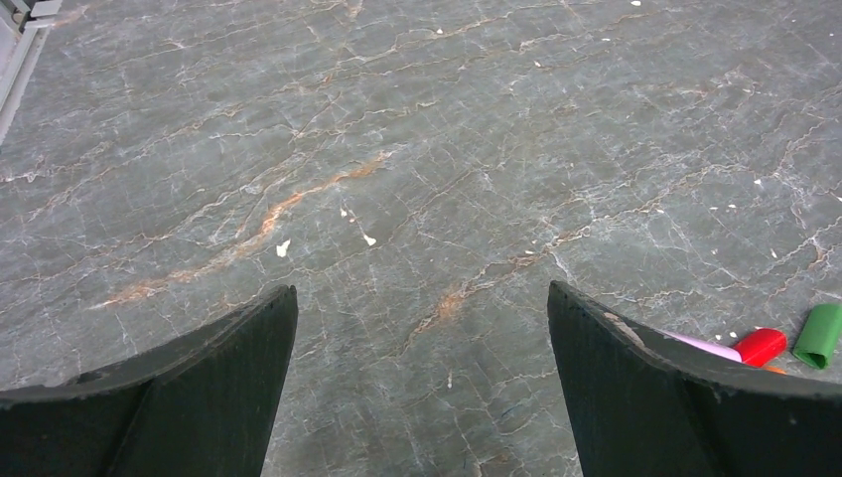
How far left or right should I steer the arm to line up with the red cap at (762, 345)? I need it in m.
right 0.151
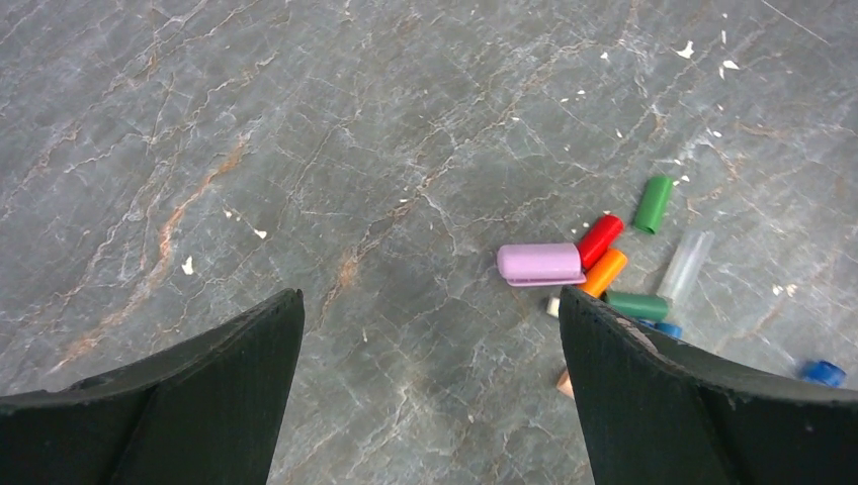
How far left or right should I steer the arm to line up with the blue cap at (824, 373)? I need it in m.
right 0.193
